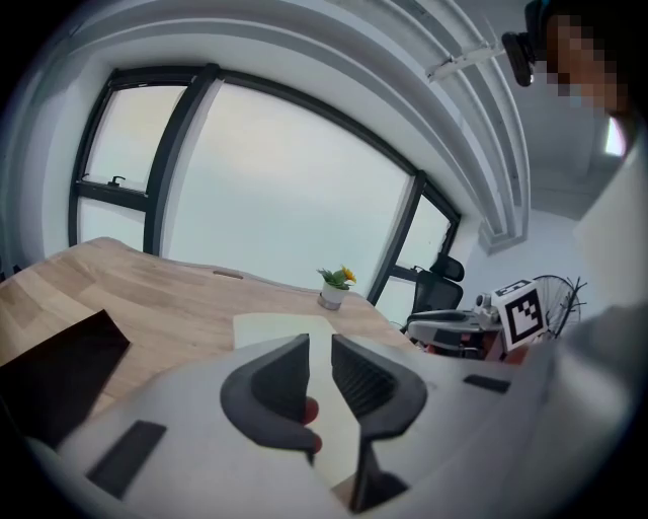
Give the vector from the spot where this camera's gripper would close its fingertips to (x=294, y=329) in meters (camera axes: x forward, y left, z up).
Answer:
(0.220, 0.073, -0.110)

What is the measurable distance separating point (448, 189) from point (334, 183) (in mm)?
1093

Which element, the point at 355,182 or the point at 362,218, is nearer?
the point at 355,182

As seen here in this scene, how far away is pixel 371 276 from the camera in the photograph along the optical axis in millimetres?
1312

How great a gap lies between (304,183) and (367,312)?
818mm

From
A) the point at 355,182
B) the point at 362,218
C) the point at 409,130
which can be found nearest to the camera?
the point at 409,130

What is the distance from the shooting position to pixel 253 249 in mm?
923

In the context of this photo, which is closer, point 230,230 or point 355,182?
point 230,230

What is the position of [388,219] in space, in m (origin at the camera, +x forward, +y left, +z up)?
(1.189, -0.543, 0.325)

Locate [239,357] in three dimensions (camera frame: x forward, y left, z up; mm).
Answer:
(68, 45, -53)

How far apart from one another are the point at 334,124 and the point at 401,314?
1936 millimetres

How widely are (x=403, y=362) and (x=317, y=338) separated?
11.83 inches

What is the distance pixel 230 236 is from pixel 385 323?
3.175 ft

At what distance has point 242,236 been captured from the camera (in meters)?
0.88

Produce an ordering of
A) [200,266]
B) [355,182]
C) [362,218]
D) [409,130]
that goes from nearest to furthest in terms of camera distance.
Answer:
[200,266] → [409,130] → [355,182] → [362,218]

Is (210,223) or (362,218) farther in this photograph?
(362,218)

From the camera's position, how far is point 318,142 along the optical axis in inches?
33.02

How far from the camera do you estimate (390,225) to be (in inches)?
47.82

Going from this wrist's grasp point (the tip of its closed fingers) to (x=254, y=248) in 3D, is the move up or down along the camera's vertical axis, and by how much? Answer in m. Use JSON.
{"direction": "up", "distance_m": 0.116}

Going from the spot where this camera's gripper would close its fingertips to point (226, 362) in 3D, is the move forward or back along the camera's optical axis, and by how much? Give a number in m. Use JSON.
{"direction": "back", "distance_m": 0.048}

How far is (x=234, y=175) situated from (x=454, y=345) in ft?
3.54

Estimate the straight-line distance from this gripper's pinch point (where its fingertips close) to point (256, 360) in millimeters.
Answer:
60

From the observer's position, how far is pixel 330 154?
88.8cm

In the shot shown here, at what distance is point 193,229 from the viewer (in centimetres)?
76.0

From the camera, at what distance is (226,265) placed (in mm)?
892

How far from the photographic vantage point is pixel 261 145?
745 mm

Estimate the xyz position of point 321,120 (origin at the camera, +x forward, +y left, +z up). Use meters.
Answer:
(0.792, 0.007, 0.898)
